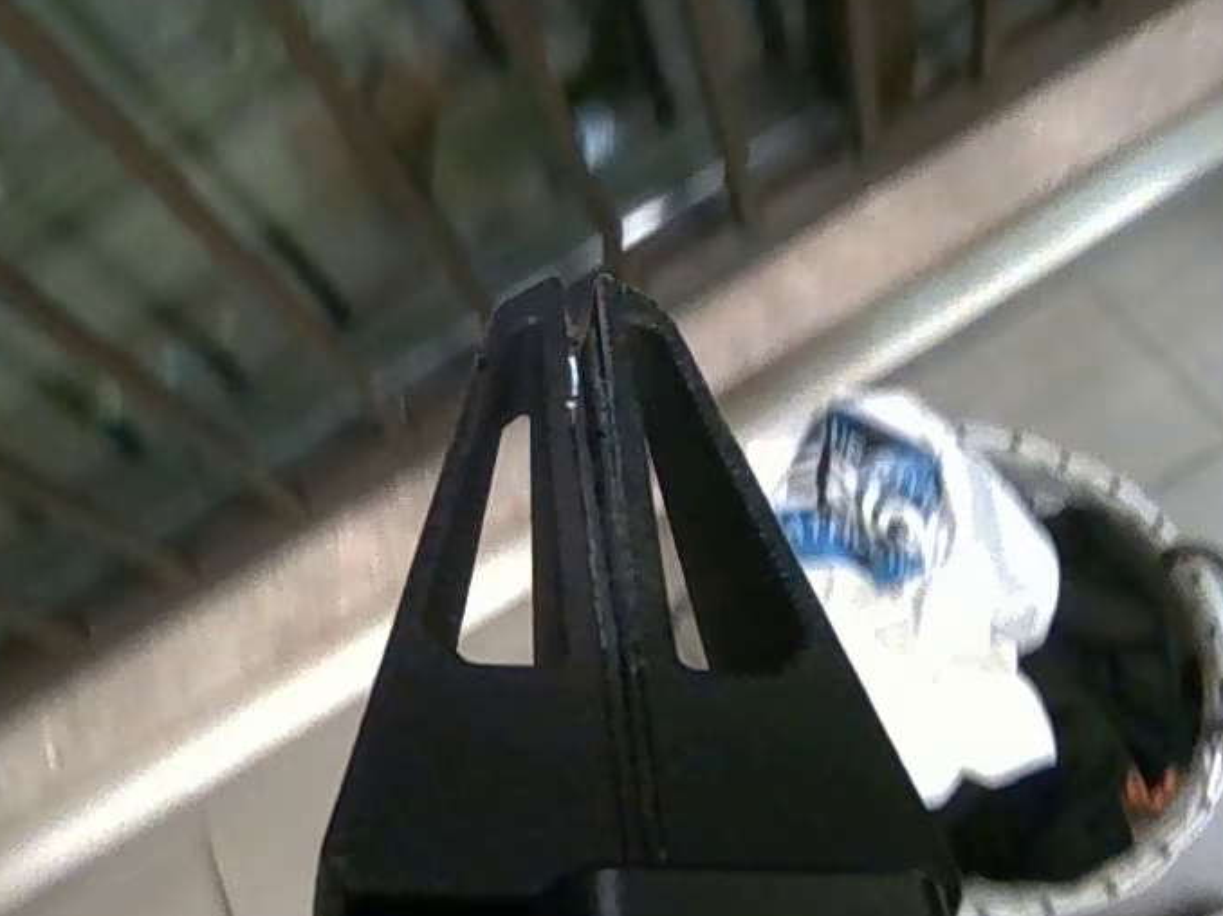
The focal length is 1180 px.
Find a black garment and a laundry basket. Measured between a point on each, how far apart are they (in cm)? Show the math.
Black garment: at (1115, 664), depth: about 88.1 cm
Laundry basket: at (1059, 475), depth: about 96.3 cm
Offset in the image plane: about 13.6 cm
Depth offset = 96.3 - 88.1 = 8.2 cm
Distance = sqrt(offset in the image plane^2 + depth offset^2) = sqrt(13.6^2 + 8.2^2) = 15.9 cm
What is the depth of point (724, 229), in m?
1.156
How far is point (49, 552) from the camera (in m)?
1.119
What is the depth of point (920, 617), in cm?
84.6
